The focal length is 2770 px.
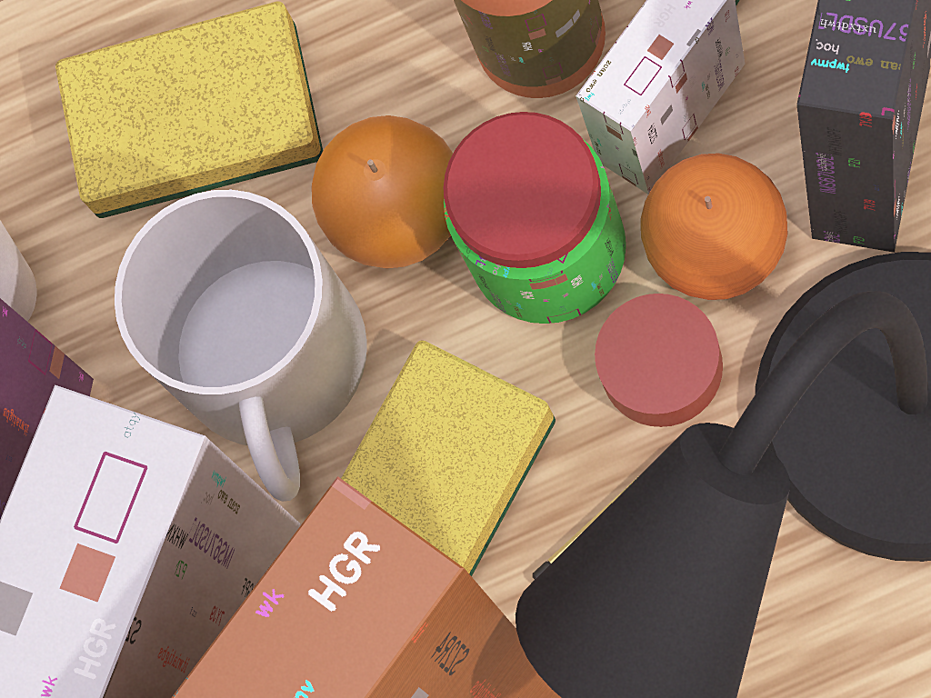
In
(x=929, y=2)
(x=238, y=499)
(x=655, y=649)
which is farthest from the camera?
(x=929, y=2)

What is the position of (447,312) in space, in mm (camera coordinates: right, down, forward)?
(-8, -16, 1213)

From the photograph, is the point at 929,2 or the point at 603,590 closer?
the point at 603,590

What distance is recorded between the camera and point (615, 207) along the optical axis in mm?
1165

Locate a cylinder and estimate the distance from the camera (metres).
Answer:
(659, 360), 1.168 metres

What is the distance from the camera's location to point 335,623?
0.873m

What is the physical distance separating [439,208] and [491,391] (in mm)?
81

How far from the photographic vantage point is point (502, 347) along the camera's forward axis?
47.46 inches

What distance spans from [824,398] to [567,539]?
0.124 metres

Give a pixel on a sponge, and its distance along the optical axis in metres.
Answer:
(188, 110), 1.228 metres

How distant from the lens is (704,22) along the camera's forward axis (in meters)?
1.137

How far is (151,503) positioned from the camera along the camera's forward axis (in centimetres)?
92.8

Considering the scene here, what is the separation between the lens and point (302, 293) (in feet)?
4.008

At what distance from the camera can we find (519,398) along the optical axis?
3.837 feet

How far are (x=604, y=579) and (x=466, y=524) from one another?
0.242 metres

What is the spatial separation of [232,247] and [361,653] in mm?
369

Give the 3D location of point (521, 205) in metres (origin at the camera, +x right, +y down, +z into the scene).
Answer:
(0.023, -0.058, 1.120)

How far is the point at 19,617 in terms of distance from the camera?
92.5 cm
